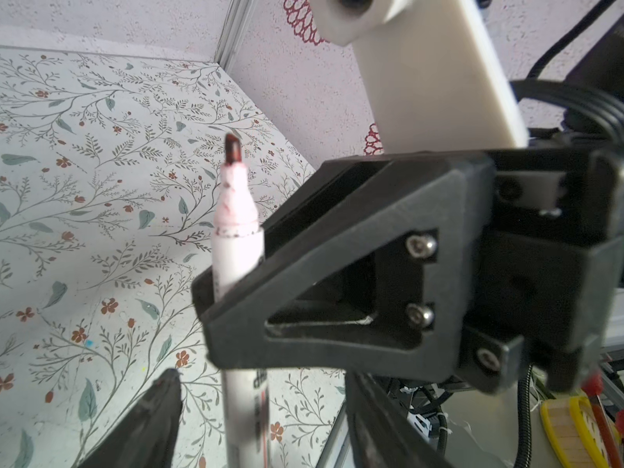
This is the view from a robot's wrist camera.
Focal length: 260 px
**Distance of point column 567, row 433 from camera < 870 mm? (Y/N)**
Y

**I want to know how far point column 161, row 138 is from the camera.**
423 mm

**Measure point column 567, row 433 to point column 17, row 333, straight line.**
889 mm

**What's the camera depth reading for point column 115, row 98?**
406 mm

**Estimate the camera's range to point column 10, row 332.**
192 mm

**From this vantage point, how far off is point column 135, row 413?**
62 mm

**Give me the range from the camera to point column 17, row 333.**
195 mm

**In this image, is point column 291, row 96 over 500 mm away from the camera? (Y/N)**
Y

